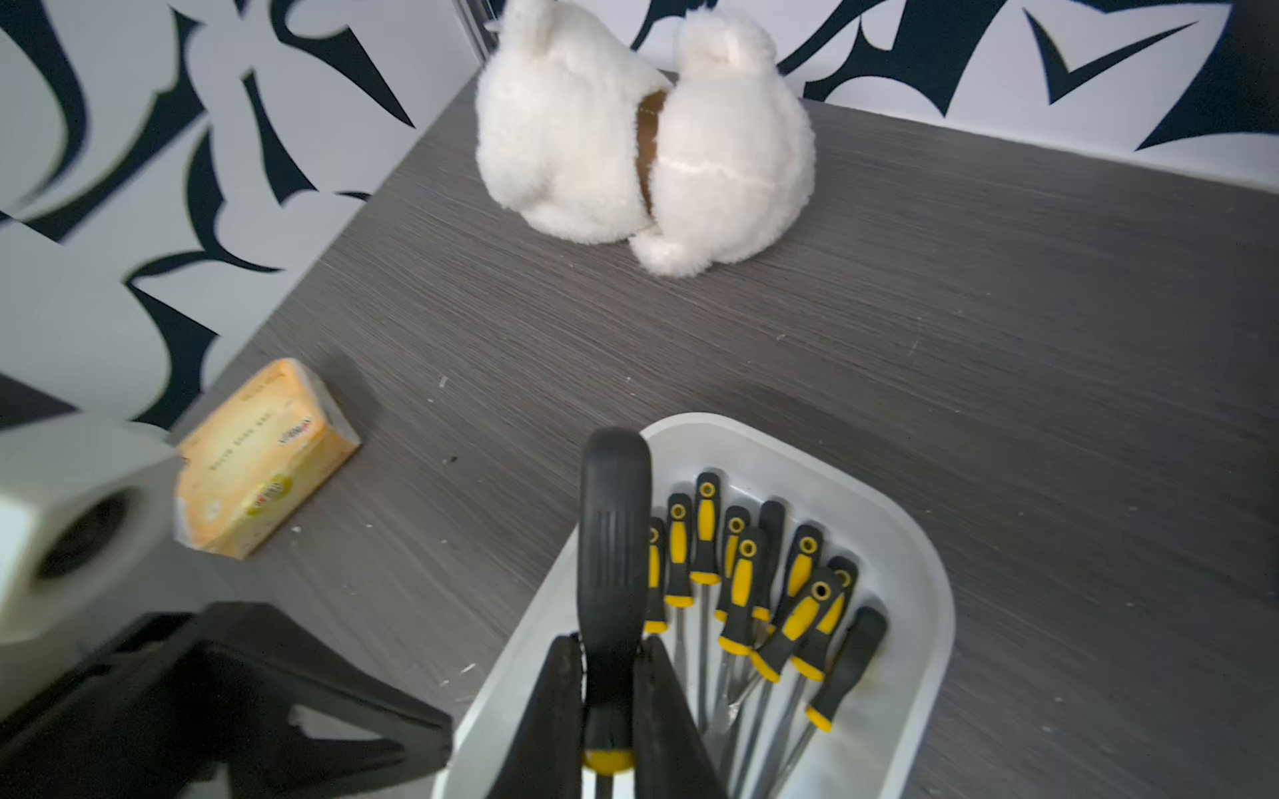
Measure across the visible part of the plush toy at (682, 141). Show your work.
Physical size: about 21.9 cm
Edge pixels: (478, 130), (814, 149)
Size in pixels = sqrt((814 - 478)^2 + (149 - 130)^2) = 337 px
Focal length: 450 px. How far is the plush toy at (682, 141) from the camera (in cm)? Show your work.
Depth = focal length * physical size / size in pixels = 450 * 21.9 / 337 = 29.2 cm
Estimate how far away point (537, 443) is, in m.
0.341
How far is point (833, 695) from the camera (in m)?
0.224
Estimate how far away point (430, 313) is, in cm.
42.1
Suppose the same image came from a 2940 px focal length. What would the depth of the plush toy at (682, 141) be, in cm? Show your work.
Depth = focal length * physical size / size in pixels = 2940 * 21.9 / 337 = 191.1 cm
